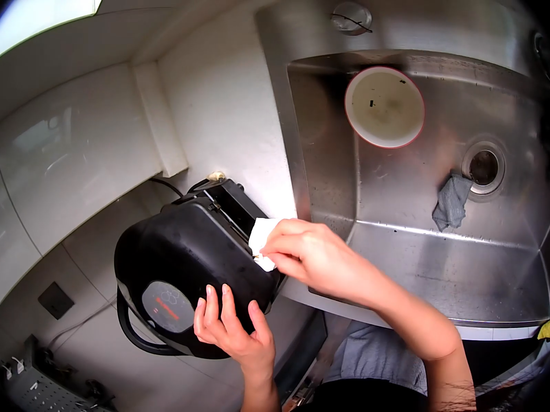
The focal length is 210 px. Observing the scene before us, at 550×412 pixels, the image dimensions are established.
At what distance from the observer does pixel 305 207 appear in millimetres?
279

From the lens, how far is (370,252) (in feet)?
1.33

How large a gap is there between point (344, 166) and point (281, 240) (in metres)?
0.21

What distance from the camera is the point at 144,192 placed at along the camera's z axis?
1.581ft

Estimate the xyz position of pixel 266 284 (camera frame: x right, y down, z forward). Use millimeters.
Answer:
(-10, 104, 266)

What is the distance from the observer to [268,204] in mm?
319

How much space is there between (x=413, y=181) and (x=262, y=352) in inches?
16.15

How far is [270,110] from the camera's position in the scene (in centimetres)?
22.5

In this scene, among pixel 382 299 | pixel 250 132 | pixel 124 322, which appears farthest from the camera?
pixel 124 322

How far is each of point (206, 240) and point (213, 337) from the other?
13.5 cm

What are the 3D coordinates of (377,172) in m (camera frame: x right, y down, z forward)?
(0.212, -0.068, 0.396)

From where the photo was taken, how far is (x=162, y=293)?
0.28m

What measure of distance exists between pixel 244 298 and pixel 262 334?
0.06m

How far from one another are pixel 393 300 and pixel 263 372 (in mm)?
216

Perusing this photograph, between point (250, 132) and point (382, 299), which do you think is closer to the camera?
point (382, 299)

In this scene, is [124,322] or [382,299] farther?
[124,322]

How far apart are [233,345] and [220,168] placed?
0.27 metres

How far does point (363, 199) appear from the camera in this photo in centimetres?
44.7

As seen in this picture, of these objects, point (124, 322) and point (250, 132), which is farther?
point (124, 322)

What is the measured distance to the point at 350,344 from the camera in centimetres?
41.4

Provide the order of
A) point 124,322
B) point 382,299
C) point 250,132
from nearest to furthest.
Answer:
point 382,299
point 250,132
point 124,322

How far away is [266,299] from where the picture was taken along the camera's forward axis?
0.896 ft

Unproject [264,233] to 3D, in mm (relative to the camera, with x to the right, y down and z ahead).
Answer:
(-13, 37, 280)
